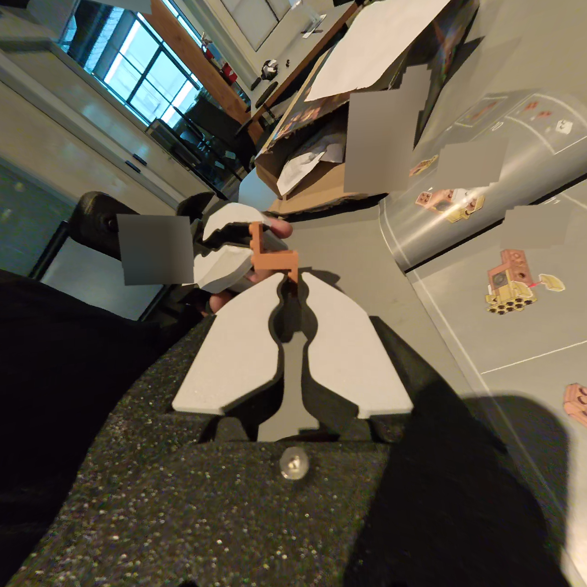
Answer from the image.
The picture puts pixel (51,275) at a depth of 0.688 m.
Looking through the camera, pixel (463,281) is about 0.176 m away.
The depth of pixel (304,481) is 0.047 m.
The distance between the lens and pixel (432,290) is 0.188 m.
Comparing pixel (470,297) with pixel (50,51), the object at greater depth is pixel (50,51).
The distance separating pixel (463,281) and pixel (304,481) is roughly 0.181 m.
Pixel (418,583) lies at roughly 0.037 m from the camera.
